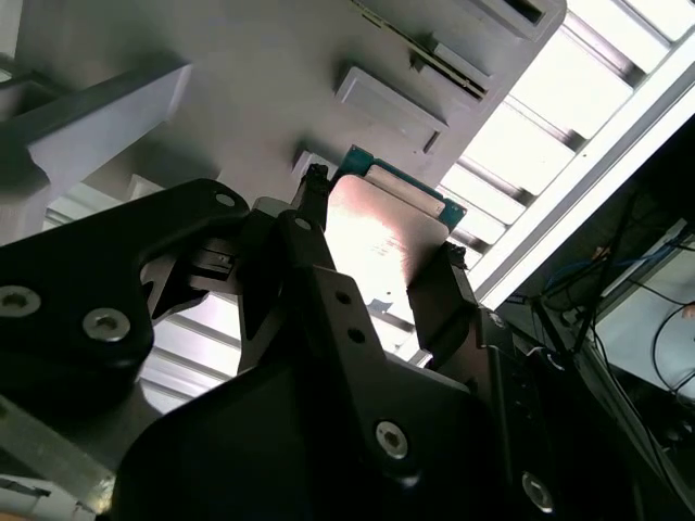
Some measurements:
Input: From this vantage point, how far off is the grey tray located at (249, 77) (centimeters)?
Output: I'd say 21.3 cm.
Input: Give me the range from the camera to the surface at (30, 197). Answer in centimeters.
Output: Roughly 10.2 cm from the viewpoint.
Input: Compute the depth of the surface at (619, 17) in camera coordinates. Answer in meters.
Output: The depth is 0.202 m.
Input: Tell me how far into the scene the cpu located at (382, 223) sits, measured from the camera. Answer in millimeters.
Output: I'd say 145 mm.
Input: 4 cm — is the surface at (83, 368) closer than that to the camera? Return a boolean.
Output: False
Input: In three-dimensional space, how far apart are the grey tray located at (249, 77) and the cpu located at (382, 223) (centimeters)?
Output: Looks like 12.0 cm.
